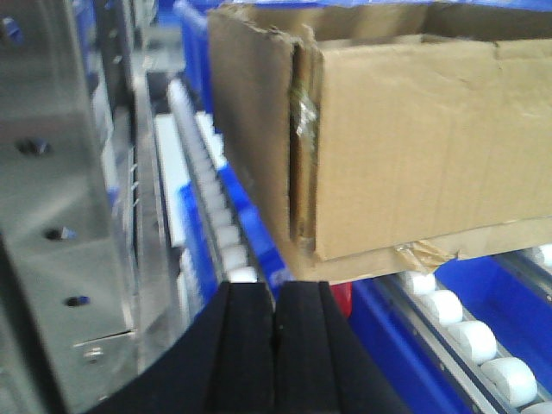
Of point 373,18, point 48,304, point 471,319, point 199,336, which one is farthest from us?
point 373,18

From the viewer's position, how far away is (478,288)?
0.935 m

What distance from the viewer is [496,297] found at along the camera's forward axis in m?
0.930

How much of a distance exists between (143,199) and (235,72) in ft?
0.544

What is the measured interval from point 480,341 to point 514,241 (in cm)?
9.6

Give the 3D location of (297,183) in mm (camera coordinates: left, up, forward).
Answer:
(-22, 4, 308)

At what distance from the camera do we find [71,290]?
0.788ft

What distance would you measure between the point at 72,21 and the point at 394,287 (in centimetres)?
31.5

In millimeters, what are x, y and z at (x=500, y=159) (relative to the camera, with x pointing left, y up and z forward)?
(-173, 22, 319)

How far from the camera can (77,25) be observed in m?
0.181

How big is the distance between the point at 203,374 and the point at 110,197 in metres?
0.169

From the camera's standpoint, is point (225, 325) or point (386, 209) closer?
point (225, 325)

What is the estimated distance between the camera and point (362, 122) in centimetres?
26.8

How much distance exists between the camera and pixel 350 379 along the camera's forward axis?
0.074m

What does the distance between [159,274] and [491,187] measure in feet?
0.878

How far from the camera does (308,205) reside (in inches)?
11.77

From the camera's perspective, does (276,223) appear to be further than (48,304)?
Yes

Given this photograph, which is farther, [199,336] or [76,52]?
[76,52]

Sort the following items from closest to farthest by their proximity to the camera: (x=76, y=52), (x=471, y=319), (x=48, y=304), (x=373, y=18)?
(x=76, y=52)
(x=48, y=304)
(x=471, y=319)
(x=373, y=18)

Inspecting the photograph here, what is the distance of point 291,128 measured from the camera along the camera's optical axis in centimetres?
29.5

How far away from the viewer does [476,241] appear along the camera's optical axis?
351 millimetres

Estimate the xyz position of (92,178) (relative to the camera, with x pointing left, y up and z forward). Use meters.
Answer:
(0.086, 0.005, 0.212)

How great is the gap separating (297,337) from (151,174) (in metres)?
0.444
